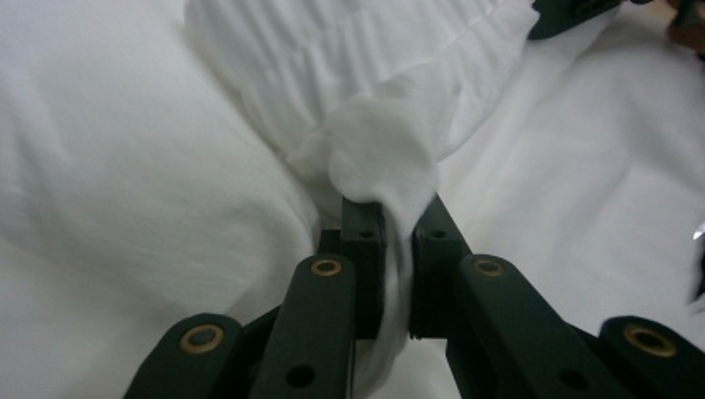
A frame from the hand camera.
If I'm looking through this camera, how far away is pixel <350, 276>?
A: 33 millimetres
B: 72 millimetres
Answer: B
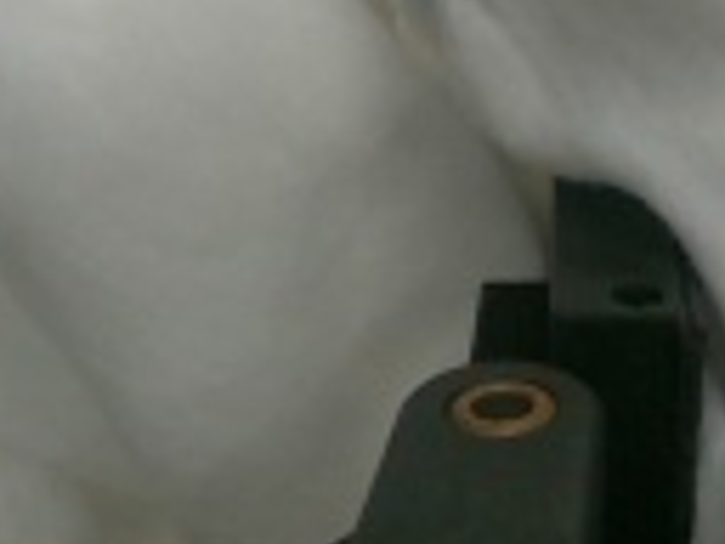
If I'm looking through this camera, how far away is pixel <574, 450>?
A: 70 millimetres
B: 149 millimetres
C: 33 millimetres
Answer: A
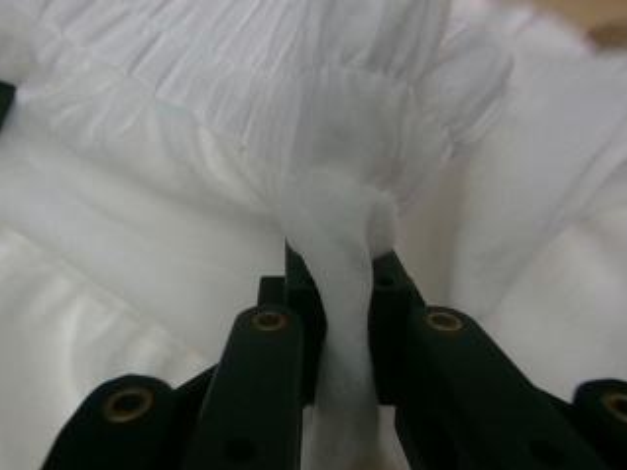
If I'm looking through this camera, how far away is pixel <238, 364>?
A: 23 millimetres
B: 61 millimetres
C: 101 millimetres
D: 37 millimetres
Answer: B
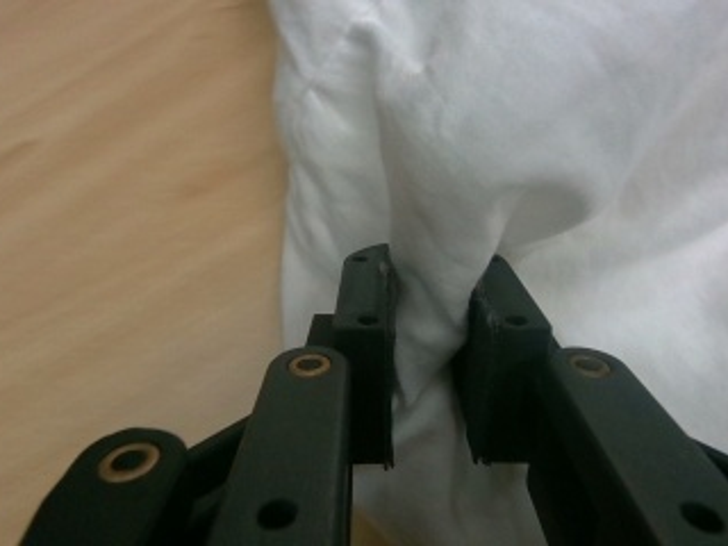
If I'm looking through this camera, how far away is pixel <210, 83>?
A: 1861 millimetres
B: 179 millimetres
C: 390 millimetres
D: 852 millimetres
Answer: B
